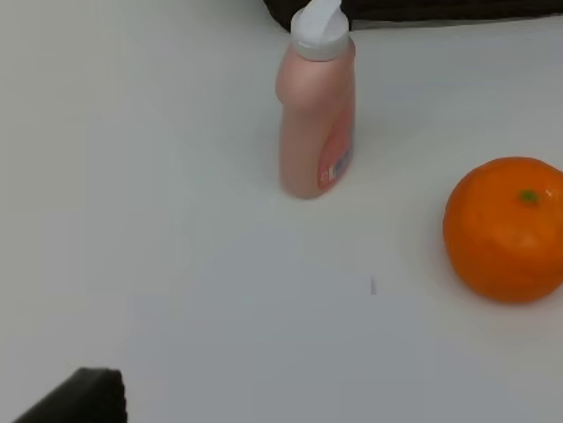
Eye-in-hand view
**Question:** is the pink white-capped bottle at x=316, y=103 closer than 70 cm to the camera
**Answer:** Yep.

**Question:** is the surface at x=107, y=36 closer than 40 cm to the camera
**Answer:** Nope.

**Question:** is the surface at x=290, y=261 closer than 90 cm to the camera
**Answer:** Yep.

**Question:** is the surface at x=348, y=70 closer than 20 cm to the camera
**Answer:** Nope.

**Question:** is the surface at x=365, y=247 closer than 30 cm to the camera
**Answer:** Nope.

